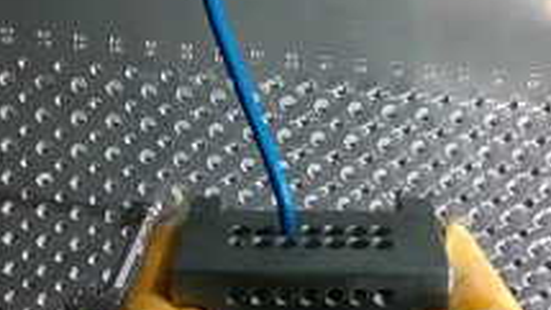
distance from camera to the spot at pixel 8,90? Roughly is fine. I'd say 448 mm.
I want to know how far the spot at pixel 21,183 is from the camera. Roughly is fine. Its depth is about 466 mm.
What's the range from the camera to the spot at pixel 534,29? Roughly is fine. Its depth is about 430 mm.
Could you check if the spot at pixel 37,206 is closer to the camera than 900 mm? Yes
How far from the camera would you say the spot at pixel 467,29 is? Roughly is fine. Looks like 431 mm.
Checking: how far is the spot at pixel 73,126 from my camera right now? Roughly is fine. About 454 mm from the camera.
